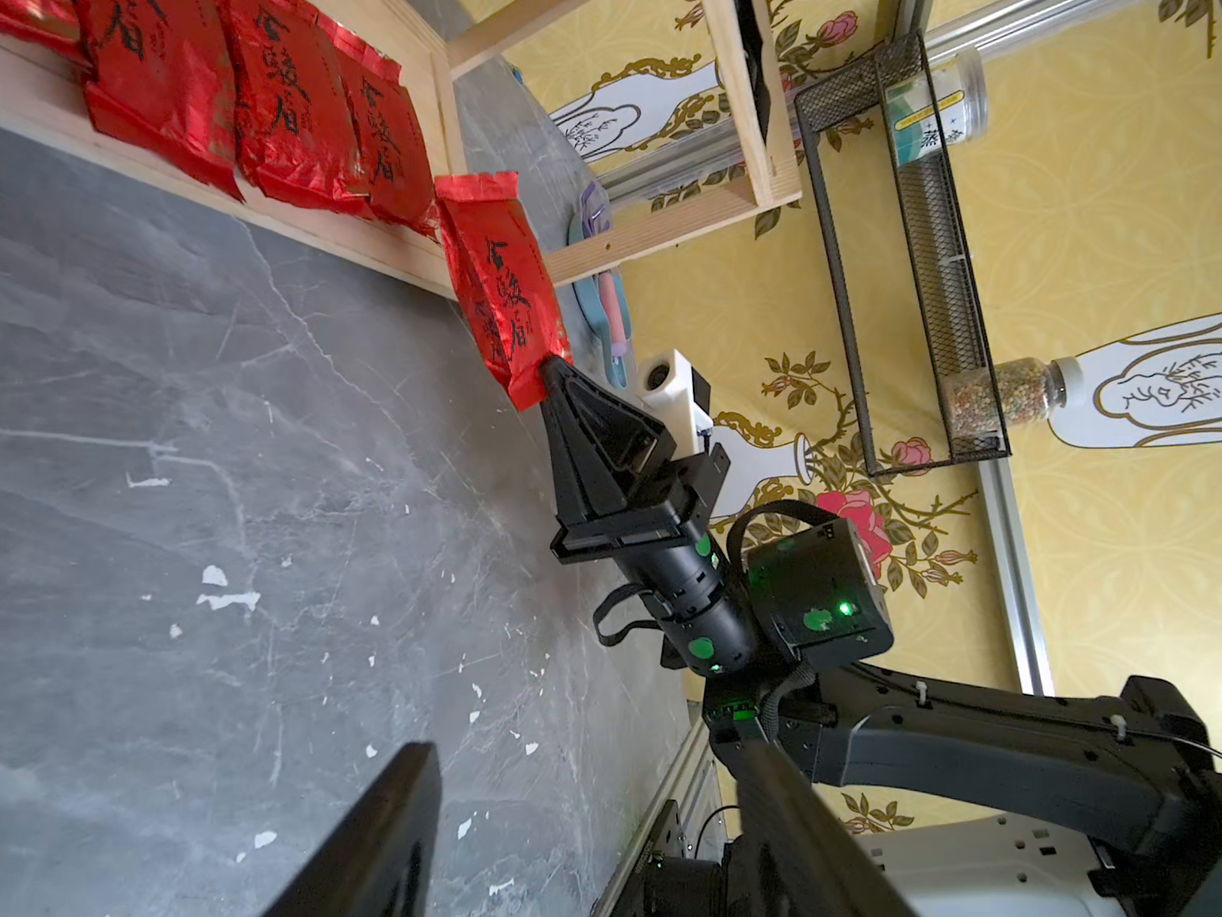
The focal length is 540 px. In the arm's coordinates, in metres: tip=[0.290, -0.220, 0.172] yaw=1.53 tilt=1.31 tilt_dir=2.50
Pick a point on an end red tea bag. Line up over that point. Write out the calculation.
End red tea bag: at (299, 156)
Spot straight below the gripper: (69, 763)
Gap right in the picture ≈ -0.013 m, after correcting for the viewing angle (in raw pixels, the point is right of the landing spot)
Gap up in the picture ≈ 0.208 m
Picture right, in the arm's axes = (cos(yaw), sin(yaw)) = (cos(1.53), sin(1.53)) = (0.041, 0.999)
Picture up, in the arm's axes = (-sin(yaw), cos(yaw)) = (-0.999, 0.041)
Move = gap right * picture right + gap up * picture up = -0.013 * (0.041, 0.999) + 0.208 * (-0.999, 0.041) = (-0.208, -0.004) m
Target = tip + move = (0.290, -0.220) + (-0.208, -0.004) = (0.082, -0.224) m
Distance to move = sqrt((-0.208)^2 + (-0.004)^2) = 0.208 m
Lined up before moving (within 0.02 m)? 0.208 >= 0.02, so no
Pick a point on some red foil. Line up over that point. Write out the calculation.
Red foil: at (396, 166)
Spot straight below the gripper: (69, 763)
Gap right in the picture ≈ 0.031 m
Gap up in the picture ≈ 0.254 m
Picture right, in the arm's axes = (cos(yaw), sin(yaw)) = (cos(1.53), sin(1.53)) = (0.041, 0.999)
Picture up, in the arm's axes = (-sin(yaw), cos(yaw)) = (-0.999, 0.041)
Move = gap right * picture right + gap up * picture up = 0.031 * (0.041, 0.999) + 0.254 * (-0.999, 0.041) = (-0.252, 0.041) m
Target = tip + move = (0.290, -0.220) + (-0.252, 0.041) = (0.038, -0.179) m
Distance to move = sqrt((-0.252)^2 + 0.041^2) = 0.255 m
Lined up before moving (within 0.02 m)? 0.255 >= 0.02, so no
